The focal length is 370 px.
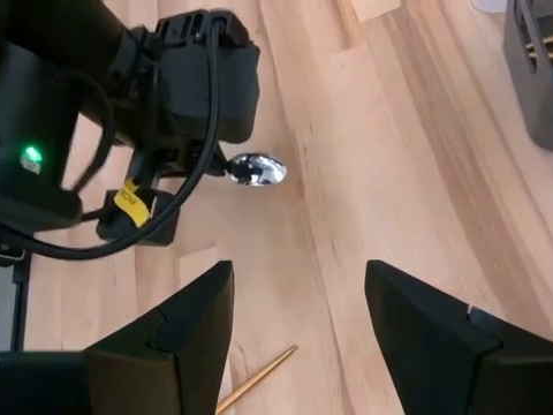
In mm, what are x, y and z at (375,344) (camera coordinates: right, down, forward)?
(73, 101, 276)

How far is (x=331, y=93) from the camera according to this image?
0.360 metres

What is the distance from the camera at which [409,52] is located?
34.5cm

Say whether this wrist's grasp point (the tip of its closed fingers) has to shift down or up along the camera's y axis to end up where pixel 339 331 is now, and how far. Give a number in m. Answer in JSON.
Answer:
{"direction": "down", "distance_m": 0.076}

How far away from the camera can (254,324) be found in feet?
1.023

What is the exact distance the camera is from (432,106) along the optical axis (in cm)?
32.0

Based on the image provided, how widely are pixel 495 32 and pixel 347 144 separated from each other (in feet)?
0.516

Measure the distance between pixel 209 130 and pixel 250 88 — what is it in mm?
38

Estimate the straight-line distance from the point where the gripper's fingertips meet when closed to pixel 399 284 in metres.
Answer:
0.029

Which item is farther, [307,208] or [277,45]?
[277,45]

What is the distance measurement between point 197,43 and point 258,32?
0.739ft

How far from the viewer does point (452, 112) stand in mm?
313

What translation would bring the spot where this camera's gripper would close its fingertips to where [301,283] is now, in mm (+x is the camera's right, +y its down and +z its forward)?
(12, 43, 201)

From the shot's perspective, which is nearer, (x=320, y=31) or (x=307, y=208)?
(x=307, y=208)

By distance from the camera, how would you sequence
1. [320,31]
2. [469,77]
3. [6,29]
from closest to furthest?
1. [6,29]
2. [469,77]
3. [320,31]

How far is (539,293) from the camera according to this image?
251mm

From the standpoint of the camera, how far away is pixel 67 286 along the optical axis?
0.397m

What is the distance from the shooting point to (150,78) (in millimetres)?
215

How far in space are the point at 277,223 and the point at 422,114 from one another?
0.156 meters

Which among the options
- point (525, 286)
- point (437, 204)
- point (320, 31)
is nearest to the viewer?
point (525, 286)

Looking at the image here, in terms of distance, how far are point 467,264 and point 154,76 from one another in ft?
0.808

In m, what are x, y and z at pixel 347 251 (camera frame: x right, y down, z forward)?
(0.058, 0.036, 0.305)

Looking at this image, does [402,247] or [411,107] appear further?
[411,107]

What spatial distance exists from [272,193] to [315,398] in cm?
17.4

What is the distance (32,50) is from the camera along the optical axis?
166 millimetres

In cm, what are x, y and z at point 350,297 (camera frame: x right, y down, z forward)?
(5.8, 7.1, 29.2)

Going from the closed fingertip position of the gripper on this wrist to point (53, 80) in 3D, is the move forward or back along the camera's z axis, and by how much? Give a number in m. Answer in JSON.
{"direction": "forward", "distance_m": 0.049}
